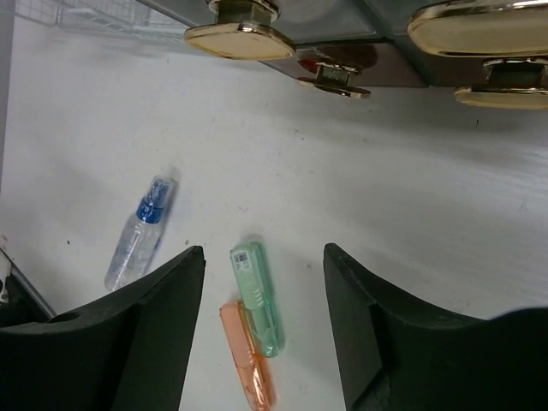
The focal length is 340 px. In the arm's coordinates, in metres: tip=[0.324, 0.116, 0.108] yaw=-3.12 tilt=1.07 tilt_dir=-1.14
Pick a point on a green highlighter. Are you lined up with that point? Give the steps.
Green highlighter: pixel (248, 257)
Where the gripper would land if lowered straight down: (345, 243)
Gap right in the image: about -0.071 m
Gap up in the image: about -0.010 m
Image right, in the arm's axes = (cos(yaw), sin(yaw)) = (cos(-3.12), sin(-3.12)) = (-1.000, -0.022)
Image up, in the arm's axes = (-sin(yaw), cos(yaw)) = (0.022, -1.000)
Move = gap right * image right + gap up * image up = -0.071 * (-1.000, -0.022) + (-0.010) * (0.022, -1.000) = (0.071, 0.012) m
Goal = tip + move = (0.324, 0.116) + (0.071, 0.012) = (0.395, 0.128) m
Length of the move = sqrt(0.071^2 + 0.012^2) = 0.072 m
Lined up (within 0.02 m)? 0.072 >= 0.02, so no
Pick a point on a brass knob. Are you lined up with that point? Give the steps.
Brass knob: pixel (242, 34)
Where the gripper would land if lowered straight down: (345, 243)
Gap right in the image: about 0.024 m, after correcting for the viewing angle (in raw pixels, the point is left of the landing spot)
Gap up in the image: about 0.073 m
Image right, in the arm's axes = (cos(yaw), sin(yaw)) = (cos(-3.12), sin(-3.12)) = (-1.000, -0.022)
Image up, in the arm's axes = (-sin(yaw), cos(yaw)) = (0.022, -1.000)
Move = gap right * image right + gap up * image up = 0.024 * (-1.000, -0.022) + 0.073 * (0.022, -1.000) = (-0.022, -0.074) m
Goal = tip + move = (0.324, 0.116) + (-0.022, -0.074) = (0.302, 0.042) m
Length of the move = sqrt((-0.022)^2 + (-0.074)^2) = 0.077 m
Lined up (within 0.02 m)? 0.077 >= 0.02, so no
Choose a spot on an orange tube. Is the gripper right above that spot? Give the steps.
Orange tube: pixel (252, 366)
Where the gripper would land if lowered straight down: (345, 243)
Gap right in the image: about -0.074 m
Gap up in the image: about -0.091 m
Image right, in the arm's axes = (cos(yaw), sin(yaw)) = (cos(-3.12), sin(-3.12)) = (-1.000, -0.022)
Image up, in the arm's axes = (-sin(yaw), cos(yaw)) = (0.022, -1.000)
Move = gap right * image right + gap up * image up = -0.074 * (-1.000, -0.022) + (-0.091) * (0.022, -1.000) = (0.072, 0.093) m
Goal = tip + move = (0.324, 0.116) + (0.072, 0.093) = (0.396, 0.209) m
Length of the move = sqrt(0.072^2 + 0.093^2) = 0.118 m
Lined up (within 0.02 m)? 0.118 >= 0.02, so no
